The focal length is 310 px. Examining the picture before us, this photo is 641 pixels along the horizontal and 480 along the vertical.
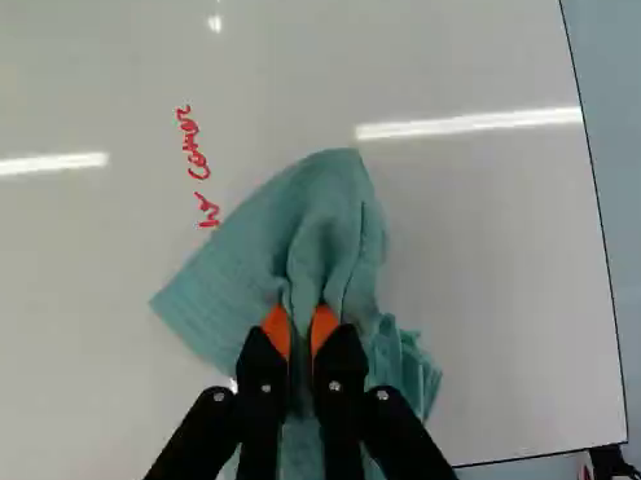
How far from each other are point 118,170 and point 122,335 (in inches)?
4.56

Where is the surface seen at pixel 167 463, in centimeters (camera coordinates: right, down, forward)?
(-4.8, 7.1, 8.9)

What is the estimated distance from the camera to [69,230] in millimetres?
203

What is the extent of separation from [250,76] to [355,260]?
159mm

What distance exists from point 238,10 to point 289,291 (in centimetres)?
21.2

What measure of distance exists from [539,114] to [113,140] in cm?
30.3

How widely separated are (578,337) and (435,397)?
11.3 cm

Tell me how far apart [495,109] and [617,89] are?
1.288m

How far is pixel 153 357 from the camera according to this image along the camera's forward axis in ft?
0.647

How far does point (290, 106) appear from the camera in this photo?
0.225 metres

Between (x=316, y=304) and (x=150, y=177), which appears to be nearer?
(x=316, y=304)

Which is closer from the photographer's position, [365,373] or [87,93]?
[365,373]

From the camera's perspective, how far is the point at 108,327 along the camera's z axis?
0.197 m

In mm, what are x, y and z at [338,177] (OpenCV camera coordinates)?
(9, -33, 170)

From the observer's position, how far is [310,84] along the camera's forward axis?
8.98 inches

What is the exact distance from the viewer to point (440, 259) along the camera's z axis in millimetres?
219

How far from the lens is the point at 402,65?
0.767 feet

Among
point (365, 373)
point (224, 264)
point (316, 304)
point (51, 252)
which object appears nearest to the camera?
point (365, 373)

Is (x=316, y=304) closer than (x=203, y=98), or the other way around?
(x=316, y=304)

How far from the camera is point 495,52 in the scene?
239mm

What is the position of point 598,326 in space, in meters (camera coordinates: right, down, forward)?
(0.193, 0.061, 0.221)

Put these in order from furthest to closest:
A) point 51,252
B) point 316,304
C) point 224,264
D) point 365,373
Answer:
point 51,252 > point 224,264 > point 316,304 > point 365,373

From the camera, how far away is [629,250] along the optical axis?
105.5 cm
